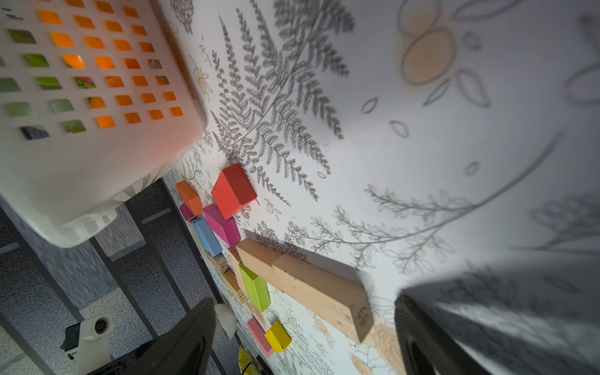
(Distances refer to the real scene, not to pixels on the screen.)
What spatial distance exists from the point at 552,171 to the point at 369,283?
0.268ft

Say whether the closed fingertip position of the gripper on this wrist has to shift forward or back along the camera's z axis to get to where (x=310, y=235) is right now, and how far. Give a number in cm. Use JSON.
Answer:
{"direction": "forward", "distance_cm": 3.7}

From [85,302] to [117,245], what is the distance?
0.441 feet

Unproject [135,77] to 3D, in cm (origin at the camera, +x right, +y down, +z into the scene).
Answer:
(-11.0, -6.8, 13.8)

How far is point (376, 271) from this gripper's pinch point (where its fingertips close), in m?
0.038

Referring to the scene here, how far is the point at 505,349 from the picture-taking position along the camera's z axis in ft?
0.233

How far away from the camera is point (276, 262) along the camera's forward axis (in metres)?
0.160

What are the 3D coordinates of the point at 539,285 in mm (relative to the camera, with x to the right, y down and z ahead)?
(65, 25, 57)

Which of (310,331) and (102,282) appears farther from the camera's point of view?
(102,282)

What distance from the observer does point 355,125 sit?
7.9 cm

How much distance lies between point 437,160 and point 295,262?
0.115m

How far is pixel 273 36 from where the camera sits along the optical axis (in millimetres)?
91

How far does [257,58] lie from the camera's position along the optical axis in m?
0.104

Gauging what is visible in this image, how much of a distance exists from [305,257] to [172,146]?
0.124m

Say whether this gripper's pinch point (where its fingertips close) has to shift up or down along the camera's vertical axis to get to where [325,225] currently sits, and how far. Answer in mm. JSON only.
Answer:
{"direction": "up", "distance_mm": 31}

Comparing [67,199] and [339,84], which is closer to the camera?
[339,84]

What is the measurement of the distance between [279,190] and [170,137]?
0.090 m

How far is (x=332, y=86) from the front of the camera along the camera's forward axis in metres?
0.079

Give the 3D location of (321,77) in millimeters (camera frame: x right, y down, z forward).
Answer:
(7, -40, 81)

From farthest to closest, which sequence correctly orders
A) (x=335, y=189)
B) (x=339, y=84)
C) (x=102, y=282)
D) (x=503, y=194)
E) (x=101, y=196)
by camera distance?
(x=102, y=282) > (x=101, y=196) > (x=335, y=189) > (x=339, y=84) > (x=503, y=194)

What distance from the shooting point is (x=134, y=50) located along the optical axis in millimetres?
139

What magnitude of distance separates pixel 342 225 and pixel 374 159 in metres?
0.039

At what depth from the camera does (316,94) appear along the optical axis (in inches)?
3.40

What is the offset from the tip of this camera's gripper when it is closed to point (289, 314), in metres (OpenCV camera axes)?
(-0.015, 0.076, 0.132)

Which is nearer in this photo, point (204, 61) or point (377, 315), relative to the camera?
point (377, 315)

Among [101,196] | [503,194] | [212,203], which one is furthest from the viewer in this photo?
[212,203]
